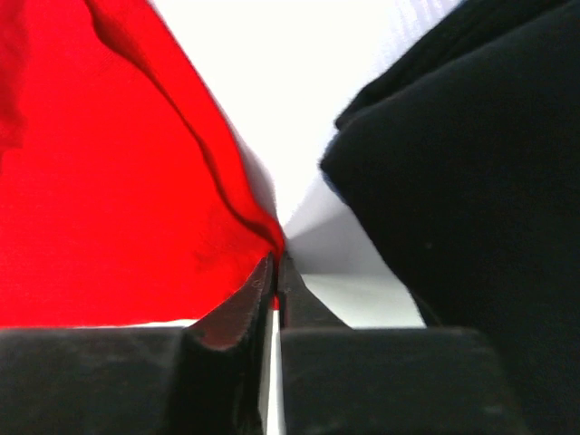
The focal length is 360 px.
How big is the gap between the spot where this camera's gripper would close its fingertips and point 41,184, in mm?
107

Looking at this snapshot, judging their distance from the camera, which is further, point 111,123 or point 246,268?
point 246,268

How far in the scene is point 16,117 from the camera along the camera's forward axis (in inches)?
5.38

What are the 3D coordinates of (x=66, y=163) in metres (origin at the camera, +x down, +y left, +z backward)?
(-0.023, 0.092, -0.143)

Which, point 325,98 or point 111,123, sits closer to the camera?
point 325,98

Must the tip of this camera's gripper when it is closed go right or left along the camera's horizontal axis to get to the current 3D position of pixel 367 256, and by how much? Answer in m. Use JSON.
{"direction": "right", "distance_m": 0.034}

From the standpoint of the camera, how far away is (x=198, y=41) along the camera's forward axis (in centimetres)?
11.2

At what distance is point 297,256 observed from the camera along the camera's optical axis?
14.6 centimetres

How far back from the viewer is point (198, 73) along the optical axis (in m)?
0.117

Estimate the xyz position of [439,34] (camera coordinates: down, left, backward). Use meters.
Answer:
(-0.046, -0.037, -0.088)

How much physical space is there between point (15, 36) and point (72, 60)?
0.022 m

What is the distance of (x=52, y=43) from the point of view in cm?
12.0

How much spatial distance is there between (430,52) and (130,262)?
0.475ft

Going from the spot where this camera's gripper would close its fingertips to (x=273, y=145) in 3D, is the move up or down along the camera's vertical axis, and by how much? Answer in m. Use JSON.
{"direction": "up", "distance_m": 0.045}

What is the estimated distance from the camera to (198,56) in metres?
0.115

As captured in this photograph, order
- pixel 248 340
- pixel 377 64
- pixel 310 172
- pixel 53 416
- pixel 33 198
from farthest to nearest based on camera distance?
pixel 33 198
pixel 310 172
pixel 377 64
pixel 248 340
pixel 53 416

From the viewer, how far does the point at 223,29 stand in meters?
0.108

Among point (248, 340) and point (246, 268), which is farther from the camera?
point (246, 268)

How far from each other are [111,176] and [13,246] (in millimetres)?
73

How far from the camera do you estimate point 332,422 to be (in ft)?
0.096

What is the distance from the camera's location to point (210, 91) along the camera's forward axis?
12.0cm

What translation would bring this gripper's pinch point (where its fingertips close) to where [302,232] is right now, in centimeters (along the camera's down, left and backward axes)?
(-1.5, -1.0, 1.0)

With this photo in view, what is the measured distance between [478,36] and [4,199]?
0.192 meters

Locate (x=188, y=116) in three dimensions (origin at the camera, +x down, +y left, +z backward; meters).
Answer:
(-0.036, 0.036, -0.124)

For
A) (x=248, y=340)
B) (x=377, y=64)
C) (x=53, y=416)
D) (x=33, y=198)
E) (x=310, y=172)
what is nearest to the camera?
(x=53, y=416)

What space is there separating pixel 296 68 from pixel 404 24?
0.106 feet

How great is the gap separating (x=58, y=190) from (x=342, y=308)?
0.131 meters
